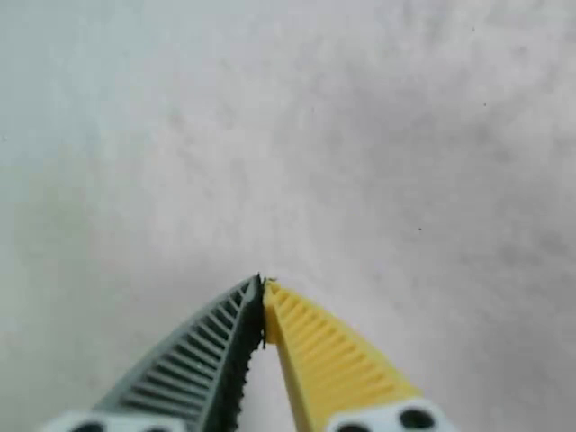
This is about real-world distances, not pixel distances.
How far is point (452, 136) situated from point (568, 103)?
0.162ft

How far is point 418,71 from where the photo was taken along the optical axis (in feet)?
0.604

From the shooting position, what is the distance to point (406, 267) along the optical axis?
162 mm

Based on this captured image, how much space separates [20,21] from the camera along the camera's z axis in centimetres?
23.0

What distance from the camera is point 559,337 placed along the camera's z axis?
14.8 centimetres

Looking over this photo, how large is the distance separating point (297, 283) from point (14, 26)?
217 millimetres

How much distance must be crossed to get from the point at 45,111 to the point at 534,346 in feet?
0.800

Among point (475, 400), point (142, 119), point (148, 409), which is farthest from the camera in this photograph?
point (142, 119)

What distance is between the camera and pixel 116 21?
219 mm

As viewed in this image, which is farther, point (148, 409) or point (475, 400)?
point (475, 400)

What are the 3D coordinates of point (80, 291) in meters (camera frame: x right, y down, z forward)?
(-0.091, 0.032, 0.179)

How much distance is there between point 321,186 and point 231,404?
10.6cm

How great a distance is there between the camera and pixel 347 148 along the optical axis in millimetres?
179

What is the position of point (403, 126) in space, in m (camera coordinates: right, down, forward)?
(0.050, -0.040, 0.178)

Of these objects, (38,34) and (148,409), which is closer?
(148,409)

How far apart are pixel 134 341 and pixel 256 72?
0.438 ft

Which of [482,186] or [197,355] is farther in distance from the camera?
[482,186]

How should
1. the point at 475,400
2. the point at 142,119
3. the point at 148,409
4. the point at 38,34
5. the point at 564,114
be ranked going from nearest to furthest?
the point at 148,409 < the point at 475,400 < the point at 564,114 < the point at 142,119 < the point at 38,34

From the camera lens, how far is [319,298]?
164 mm

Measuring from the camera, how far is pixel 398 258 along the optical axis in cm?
16.3

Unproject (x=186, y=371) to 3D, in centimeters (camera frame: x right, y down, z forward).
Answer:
(-2.2, 3.3, 8.8)

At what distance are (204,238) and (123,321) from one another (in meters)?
0.048

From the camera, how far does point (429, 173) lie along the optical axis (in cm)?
17.1
